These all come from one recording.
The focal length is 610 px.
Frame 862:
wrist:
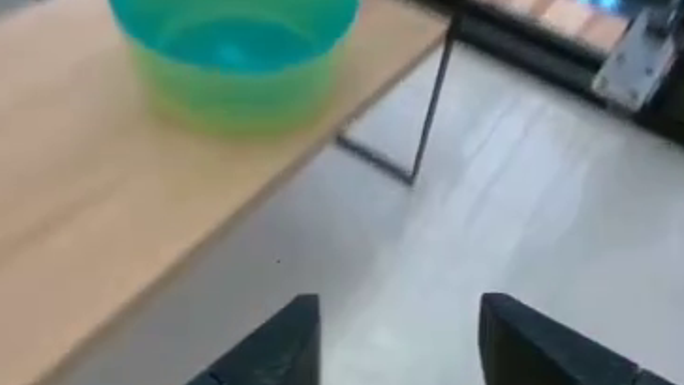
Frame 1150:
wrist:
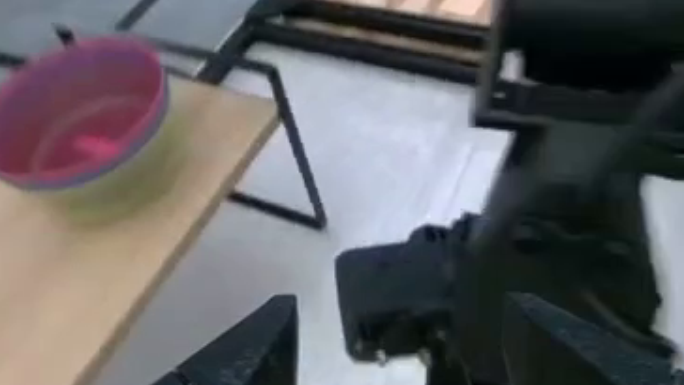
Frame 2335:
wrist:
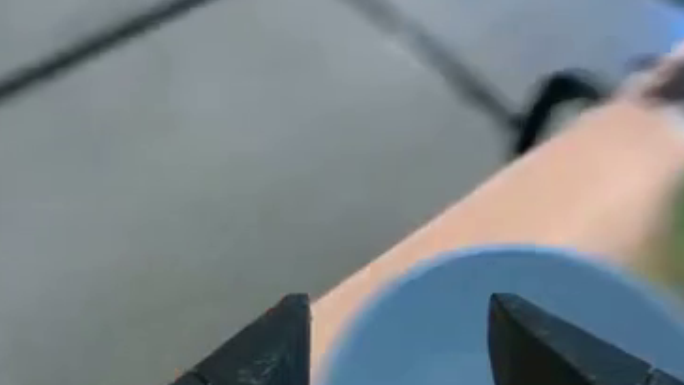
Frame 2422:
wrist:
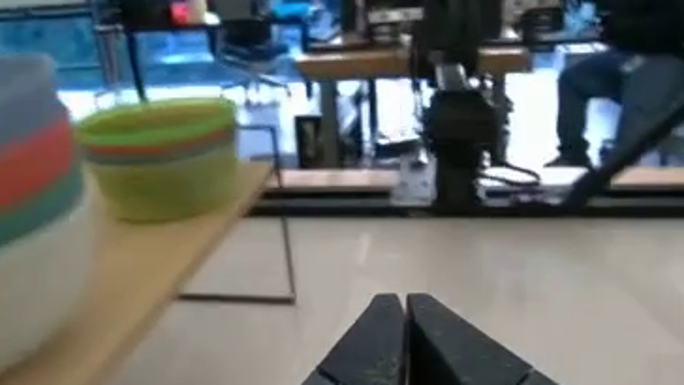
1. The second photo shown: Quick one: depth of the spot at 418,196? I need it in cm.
~56.2 centimetres.
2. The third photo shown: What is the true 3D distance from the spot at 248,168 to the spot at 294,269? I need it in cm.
~31.4 centimetres.
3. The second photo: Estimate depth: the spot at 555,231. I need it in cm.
~19.6 centimetres.
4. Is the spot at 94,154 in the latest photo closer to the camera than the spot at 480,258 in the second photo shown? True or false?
False.
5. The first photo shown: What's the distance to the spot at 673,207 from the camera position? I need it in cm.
~53.5 centimetres.
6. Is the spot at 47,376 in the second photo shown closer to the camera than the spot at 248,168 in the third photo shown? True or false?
True.
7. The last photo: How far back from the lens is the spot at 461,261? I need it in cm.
~68.6 centimetres.
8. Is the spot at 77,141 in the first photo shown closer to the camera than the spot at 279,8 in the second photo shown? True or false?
True.
